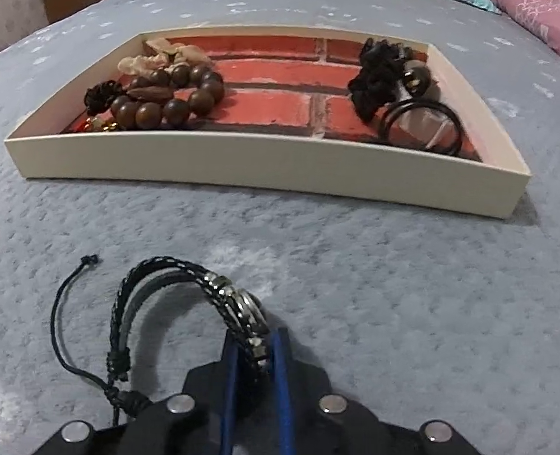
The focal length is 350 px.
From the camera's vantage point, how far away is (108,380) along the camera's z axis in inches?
4.17

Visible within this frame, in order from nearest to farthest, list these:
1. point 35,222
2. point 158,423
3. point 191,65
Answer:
point 158,423 < point 35,222 < point 191,65

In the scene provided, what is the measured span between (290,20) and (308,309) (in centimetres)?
50.7

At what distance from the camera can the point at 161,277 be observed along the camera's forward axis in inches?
5.37

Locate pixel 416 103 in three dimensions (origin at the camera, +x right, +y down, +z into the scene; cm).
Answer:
(8.6, -7.8, 19.6)

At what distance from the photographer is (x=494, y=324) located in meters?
0.128

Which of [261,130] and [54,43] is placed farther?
[54,43]

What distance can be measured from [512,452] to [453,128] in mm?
188

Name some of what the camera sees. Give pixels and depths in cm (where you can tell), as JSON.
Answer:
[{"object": "cream tray", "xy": [253, 159], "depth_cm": 17.2}, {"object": "beige scrunchie", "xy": [155, 60], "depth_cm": 31.5}, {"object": "black braided bracelet", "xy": [170, 272]}, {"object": "black scrunchie", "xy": [382, 70], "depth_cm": 20.5}]

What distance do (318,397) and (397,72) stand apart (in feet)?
0.684

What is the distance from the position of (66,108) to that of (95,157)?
0.358 feet

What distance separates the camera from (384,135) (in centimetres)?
20.1

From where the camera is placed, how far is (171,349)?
0.404 feet

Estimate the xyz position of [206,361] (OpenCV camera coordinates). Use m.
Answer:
(-0.027, 0.050, 0.120)

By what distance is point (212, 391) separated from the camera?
0.081m

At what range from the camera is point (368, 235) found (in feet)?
0.544

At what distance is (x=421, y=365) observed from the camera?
0.388 feet

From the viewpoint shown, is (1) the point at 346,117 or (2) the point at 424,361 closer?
(2) the point at 424,361
